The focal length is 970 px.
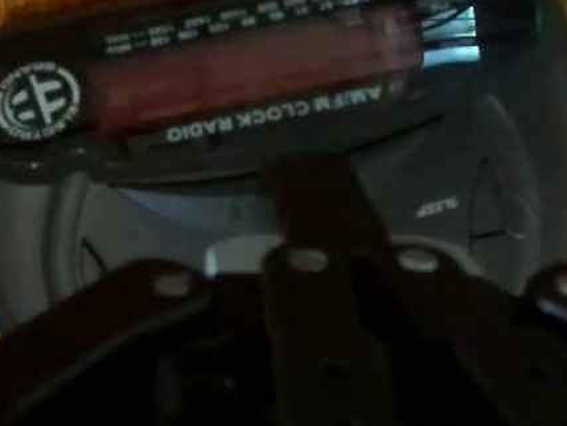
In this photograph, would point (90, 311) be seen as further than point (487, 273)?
No

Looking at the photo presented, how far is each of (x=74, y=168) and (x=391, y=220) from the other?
63 millimetres

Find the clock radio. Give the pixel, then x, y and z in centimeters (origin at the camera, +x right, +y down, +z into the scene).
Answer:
[250,74], at (-0.7, -2.7, 19.3)

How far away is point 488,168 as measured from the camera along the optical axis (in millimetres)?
200

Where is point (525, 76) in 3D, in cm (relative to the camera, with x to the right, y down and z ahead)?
(4.7, -2.7, 20.0)

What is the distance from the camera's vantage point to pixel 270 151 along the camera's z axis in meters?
0.188

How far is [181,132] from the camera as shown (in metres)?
0.189

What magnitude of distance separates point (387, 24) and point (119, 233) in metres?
0.068

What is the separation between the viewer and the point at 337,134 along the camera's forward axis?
0.627 ft

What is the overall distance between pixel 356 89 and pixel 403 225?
0.028 m

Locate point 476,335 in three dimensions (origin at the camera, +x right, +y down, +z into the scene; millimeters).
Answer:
(20, 13, 111)

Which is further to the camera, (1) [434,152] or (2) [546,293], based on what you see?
(1) [434,152]

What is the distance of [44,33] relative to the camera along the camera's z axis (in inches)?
7.79

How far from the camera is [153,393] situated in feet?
0.399

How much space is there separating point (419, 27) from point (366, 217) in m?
0.064

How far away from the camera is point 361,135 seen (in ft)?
0.630

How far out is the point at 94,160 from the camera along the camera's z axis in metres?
0.187

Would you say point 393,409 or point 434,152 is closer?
point 393,409
